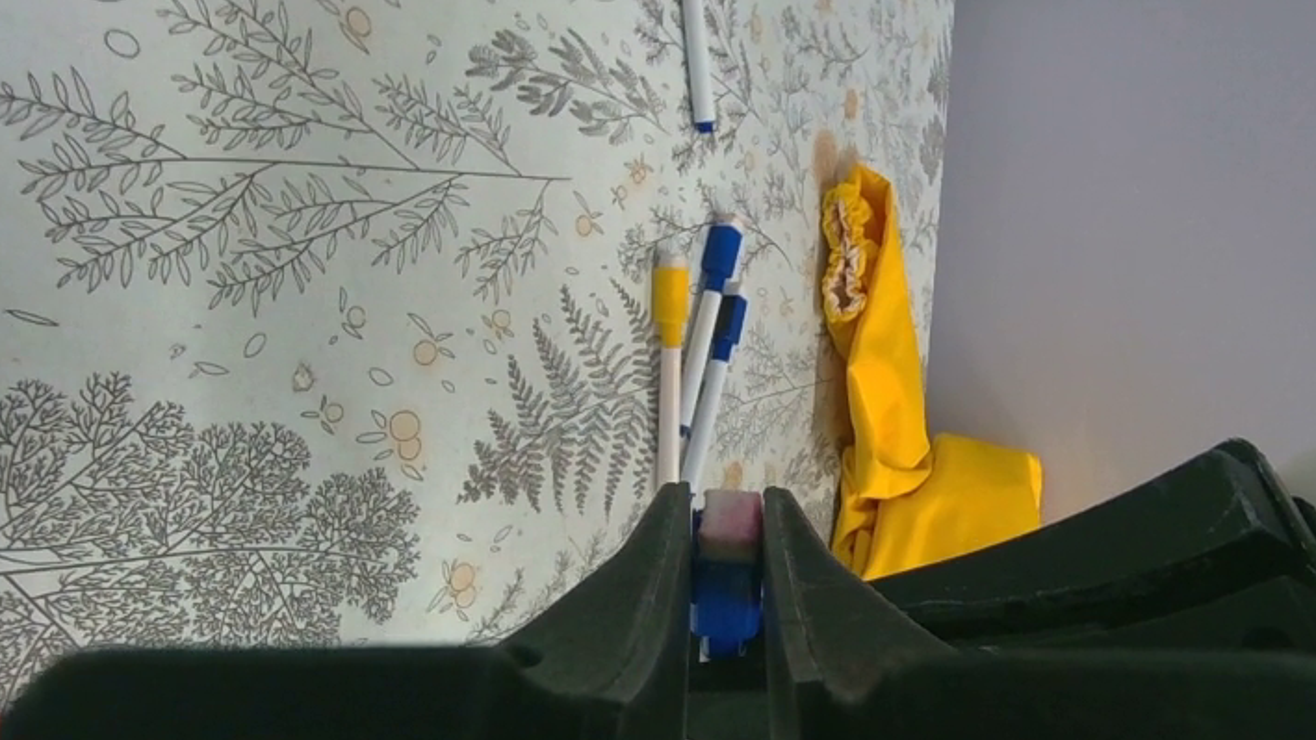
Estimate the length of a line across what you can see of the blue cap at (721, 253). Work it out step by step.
Real span ≈ 3.2 cm
Endpoints: (712, 290), (728, 225)
Apparent span = √((728 - 712)² + (290 - 225)²) = 67 px
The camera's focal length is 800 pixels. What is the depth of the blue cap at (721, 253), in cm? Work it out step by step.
Distance from the camera = focal length × real span / apparent span = 800 × 3.2 / 67 = 38.2 cm
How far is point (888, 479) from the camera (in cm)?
54.4
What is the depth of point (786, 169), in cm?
45.3
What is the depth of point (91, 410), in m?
0.177
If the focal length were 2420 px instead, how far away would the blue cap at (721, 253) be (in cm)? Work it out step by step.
Distance from the camera = focal length × real span / apparent span = 2420 × 3.2 / 67 = 115.6 cm
